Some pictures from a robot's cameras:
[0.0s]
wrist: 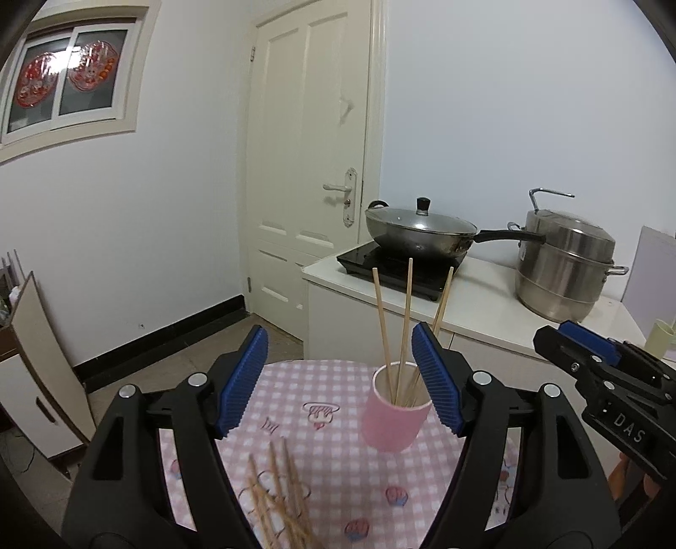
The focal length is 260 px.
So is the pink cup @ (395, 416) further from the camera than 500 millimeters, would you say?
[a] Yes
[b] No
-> b
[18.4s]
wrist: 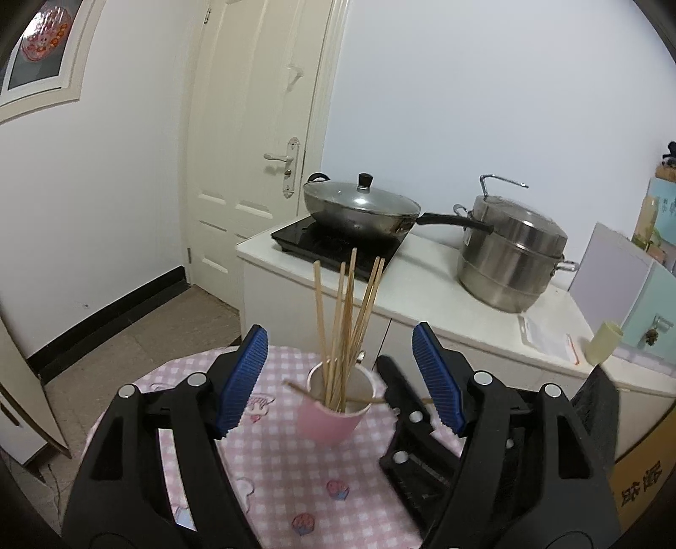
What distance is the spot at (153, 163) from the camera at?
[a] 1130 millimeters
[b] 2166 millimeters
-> a
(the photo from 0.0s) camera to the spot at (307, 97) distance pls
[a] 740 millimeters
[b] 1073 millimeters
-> b
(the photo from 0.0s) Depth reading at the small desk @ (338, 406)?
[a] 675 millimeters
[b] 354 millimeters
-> b
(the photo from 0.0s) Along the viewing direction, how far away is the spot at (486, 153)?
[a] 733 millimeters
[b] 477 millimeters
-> a
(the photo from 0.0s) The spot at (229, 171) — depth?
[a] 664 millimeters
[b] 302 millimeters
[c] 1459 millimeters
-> c
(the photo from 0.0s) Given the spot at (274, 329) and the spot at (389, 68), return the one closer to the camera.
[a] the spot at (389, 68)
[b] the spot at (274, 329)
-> a
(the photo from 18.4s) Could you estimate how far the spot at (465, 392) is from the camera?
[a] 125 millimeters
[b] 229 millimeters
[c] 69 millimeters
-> c
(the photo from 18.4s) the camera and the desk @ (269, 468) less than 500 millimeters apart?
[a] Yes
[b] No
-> a
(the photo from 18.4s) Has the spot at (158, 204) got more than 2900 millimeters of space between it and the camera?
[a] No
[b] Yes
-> a
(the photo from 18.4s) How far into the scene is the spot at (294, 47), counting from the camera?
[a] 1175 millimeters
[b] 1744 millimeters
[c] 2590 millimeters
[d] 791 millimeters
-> d
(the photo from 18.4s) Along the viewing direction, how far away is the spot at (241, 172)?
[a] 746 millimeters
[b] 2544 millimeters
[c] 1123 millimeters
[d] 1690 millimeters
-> c
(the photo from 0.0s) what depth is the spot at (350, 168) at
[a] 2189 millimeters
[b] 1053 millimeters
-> b
